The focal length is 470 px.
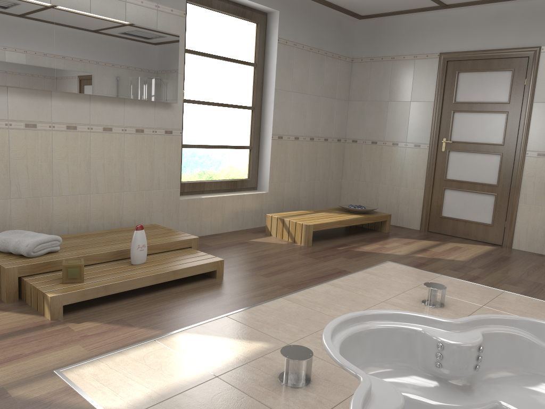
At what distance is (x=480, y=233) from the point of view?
540cm

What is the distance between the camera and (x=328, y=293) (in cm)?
333

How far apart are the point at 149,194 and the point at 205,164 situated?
2.84 ft

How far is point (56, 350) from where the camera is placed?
228 cm

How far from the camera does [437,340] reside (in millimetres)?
2829

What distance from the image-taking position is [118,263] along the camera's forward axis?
3257 mm

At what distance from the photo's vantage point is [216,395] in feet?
6.51

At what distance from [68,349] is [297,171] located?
392 cm

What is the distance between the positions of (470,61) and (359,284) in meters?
3.24

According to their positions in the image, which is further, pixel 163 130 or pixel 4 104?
pixel 163 130

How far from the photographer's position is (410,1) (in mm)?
5167

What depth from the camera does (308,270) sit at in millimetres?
3859

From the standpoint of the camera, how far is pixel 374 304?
3180 mm

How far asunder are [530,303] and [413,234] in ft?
7.42

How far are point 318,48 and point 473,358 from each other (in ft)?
13.7

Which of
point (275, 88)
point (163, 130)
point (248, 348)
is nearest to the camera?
point (248, 348)

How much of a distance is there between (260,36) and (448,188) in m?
2.81

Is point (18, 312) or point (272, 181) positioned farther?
point (272, 181)

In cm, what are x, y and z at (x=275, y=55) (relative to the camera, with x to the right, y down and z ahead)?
(3, -166, 527)

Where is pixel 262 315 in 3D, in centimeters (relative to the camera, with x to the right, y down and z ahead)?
(-6, 67, 288)

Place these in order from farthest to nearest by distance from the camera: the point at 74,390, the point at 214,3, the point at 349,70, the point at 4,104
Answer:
the point at 349,70 > the point at 214,3 > the point at 4,104 > the point at 74,390

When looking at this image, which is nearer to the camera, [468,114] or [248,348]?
[248,348]

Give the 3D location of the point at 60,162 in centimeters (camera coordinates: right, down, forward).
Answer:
(-164, -32, 366)
